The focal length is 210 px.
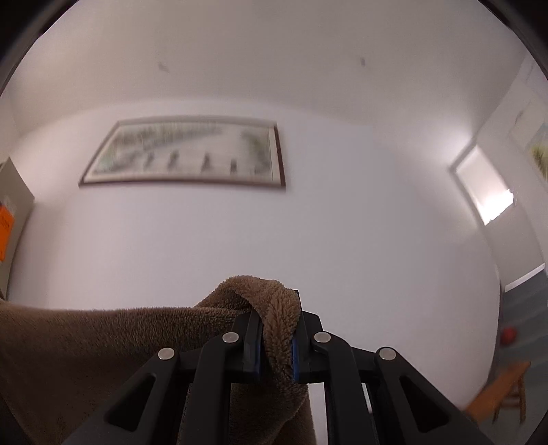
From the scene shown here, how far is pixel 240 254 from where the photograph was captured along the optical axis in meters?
0.78

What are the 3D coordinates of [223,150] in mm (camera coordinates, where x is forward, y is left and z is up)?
(1022, 284, 472)

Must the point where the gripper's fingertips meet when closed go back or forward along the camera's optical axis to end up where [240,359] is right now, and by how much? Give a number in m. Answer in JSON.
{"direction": "back", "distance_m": 0.063}

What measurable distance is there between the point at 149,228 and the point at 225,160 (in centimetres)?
50.5

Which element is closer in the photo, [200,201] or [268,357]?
[268,357]

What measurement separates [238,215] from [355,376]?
83.5cm

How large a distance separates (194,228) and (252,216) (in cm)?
24.7

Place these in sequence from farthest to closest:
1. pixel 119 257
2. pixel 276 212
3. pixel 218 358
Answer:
pixel 276 212 → pixel 119 257 → pixel 218 358

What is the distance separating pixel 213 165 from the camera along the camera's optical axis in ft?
3.14

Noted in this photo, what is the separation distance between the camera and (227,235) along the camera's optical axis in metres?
0.80

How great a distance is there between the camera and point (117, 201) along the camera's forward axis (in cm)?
75.1

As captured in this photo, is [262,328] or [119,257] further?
[119,257]

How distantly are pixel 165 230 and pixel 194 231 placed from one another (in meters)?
0.12

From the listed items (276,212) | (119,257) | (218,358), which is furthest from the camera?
(276,212)

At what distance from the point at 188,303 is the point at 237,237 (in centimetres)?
31.3

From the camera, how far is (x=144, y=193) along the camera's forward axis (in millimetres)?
800

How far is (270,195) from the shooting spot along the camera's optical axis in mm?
944

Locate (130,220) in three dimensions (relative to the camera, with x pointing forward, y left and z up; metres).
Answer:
(0.728, 0.617, 0.076)

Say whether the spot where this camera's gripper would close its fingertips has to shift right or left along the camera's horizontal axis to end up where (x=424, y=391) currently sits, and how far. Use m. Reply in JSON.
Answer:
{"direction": "right", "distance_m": 0.045}

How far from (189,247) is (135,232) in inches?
10.16

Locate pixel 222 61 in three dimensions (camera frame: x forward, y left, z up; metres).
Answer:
(1.052, 0.390, 1.249)

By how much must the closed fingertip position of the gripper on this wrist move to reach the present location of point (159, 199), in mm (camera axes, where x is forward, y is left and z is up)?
(676, 514, 211)

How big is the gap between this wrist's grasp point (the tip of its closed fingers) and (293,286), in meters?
0.67

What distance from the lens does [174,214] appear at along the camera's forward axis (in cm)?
79.0

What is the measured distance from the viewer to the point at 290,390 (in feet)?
0.23

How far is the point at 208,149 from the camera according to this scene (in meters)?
1.00

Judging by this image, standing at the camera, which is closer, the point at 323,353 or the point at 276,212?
the point at 323,353
